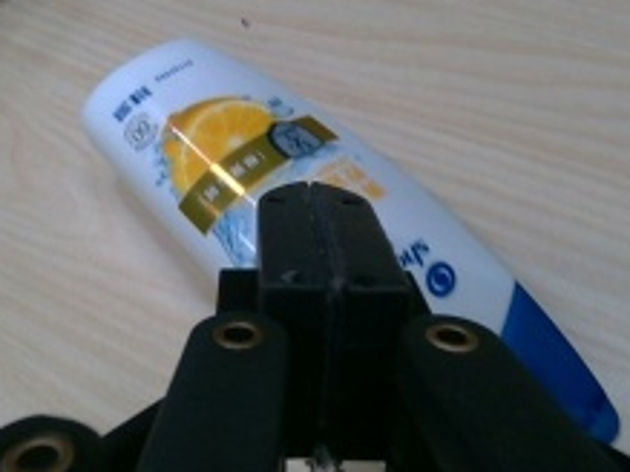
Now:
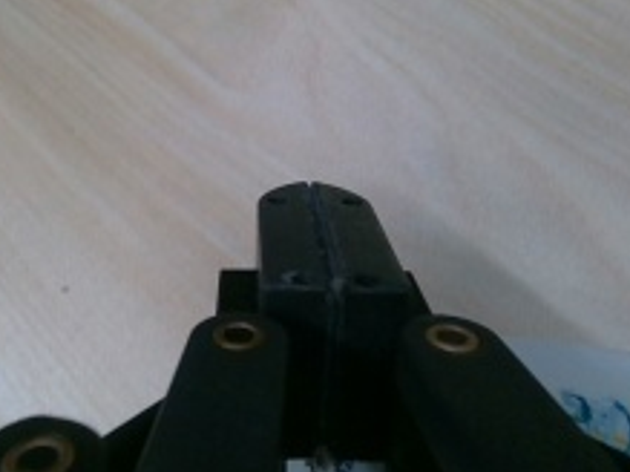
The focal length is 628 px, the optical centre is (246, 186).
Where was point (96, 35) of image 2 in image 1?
out of view
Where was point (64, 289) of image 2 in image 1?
out of view
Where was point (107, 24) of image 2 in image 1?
out of view
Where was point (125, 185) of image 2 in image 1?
out of view
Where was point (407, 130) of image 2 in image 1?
[70, 174]
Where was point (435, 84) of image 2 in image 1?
[88, 145]
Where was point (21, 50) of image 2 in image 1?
out of view
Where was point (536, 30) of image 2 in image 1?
hidden
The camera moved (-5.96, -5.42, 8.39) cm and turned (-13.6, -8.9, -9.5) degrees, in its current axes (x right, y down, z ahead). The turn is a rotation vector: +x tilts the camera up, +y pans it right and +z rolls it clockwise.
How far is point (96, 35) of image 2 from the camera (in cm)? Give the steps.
Match in image 1: out of view, so can't triangulate
Depth ≈ 17.5 cm
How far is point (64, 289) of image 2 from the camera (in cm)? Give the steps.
Match in image 1: out of view, so can't triangulate
Depth ≈ 14.9 cm
